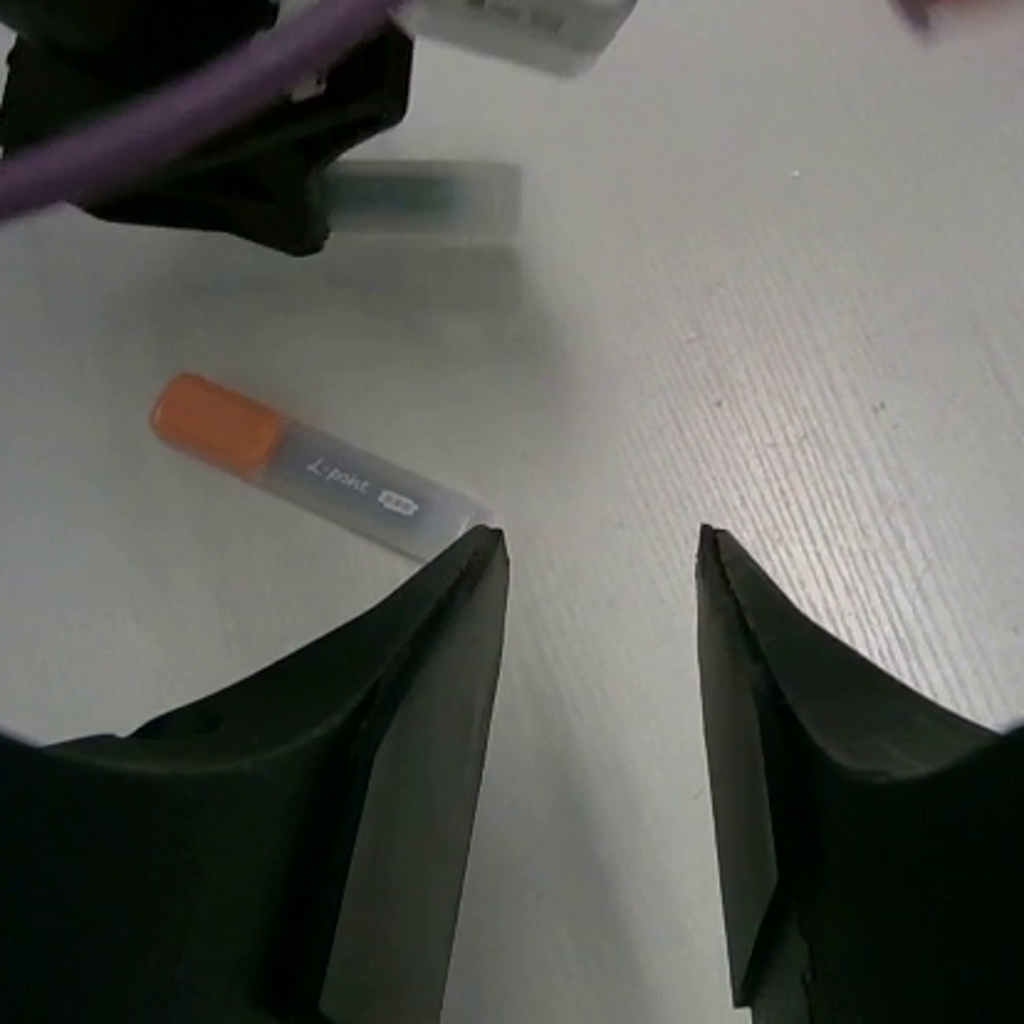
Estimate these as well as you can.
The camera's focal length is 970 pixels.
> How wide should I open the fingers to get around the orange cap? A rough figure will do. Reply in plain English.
I'd say 2 centimetres.
